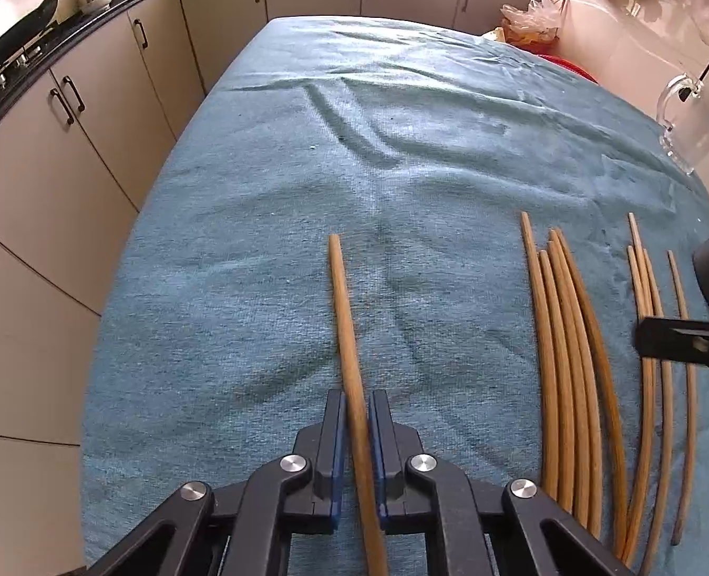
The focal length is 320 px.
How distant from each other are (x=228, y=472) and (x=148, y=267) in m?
0.100

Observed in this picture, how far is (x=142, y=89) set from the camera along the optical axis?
30.30 inches

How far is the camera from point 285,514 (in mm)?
60

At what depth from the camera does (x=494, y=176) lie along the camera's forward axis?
0.574 feet

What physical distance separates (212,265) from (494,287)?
0.130 metres

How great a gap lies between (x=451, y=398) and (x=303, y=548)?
83 mm

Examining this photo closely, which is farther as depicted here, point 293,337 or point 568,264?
point 568,264

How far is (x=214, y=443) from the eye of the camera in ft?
0.337

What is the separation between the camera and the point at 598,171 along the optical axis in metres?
0.200

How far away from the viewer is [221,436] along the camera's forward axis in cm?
10.4

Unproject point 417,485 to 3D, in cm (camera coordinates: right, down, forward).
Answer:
(1.6, 4.9, 6.9)

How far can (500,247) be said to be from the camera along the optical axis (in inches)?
5.97

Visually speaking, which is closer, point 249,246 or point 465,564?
point 465,564

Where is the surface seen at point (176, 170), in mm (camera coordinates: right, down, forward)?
(-104, -72, 161)

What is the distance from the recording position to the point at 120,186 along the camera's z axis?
789mm

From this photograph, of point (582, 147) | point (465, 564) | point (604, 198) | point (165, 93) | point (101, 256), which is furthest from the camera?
point (165, 93)

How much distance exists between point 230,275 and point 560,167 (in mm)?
229

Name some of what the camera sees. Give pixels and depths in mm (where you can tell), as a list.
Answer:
- glass mug (694, 124)
- lone chopstick (343, 312): 128 mm
- looser group (648, 387)
- blue cloth (304, 175): 162 mm
